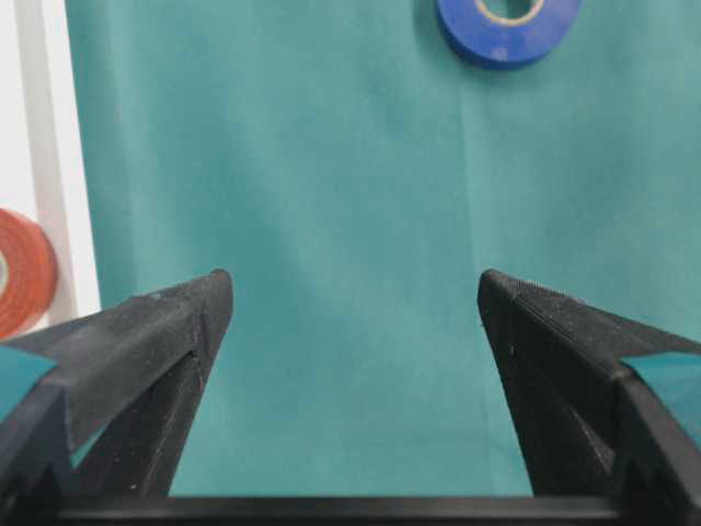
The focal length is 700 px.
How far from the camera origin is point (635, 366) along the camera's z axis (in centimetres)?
9.8

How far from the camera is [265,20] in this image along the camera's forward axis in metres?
0.39

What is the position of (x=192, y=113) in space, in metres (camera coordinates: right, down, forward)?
(-0.085, -0.082, 0.383)

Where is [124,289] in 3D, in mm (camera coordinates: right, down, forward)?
(-121, 15, 378)

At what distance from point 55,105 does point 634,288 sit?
1.041 ft

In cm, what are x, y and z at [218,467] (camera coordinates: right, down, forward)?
(-6.8, 11.1, 37.5)

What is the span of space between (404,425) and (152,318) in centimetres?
27.2

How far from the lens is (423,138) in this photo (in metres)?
0.38

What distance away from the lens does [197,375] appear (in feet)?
0.48

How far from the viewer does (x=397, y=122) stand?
0.38 m

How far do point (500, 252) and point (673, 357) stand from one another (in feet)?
0.93

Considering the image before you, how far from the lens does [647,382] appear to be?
0.304ft

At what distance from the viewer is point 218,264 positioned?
1.247 feet

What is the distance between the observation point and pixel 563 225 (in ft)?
1.25

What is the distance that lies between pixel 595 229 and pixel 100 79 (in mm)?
285

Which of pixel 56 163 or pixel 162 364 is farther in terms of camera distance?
pixel 56 163

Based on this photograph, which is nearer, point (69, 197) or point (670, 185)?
point (69, 197)

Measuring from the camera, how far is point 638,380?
9.4cm

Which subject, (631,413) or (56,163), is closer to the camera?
(631,413)

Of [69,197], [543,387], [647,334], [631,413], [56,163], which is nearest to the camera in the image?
[631,413]

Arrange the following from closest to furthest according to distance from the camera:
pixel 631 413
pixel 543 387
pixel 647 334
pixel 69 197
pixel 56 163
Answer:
pixel 631 413 → pixel 647 334 → pixel 543 387 → pixel 69 197 → pixel 56 163

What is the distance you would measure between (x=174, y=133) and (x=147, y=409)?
27.3 centimetres

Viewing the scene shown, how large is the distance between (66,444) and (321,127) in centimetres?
30.8
